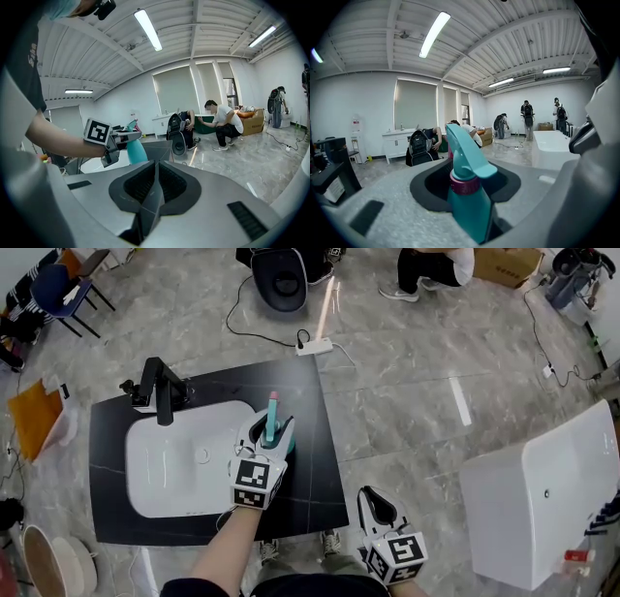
Distance of the spot at column 481, row 69 from the lens, in m? Leave out the unit.
2.51
For this image, determine the depth of the spot at column 468, row 107. Report lengths in m. Leave out the unit.
4.22
Judge whether the spot at column 408, row 78 lies more than 1 metre away from the camera. Yes or no?
yes
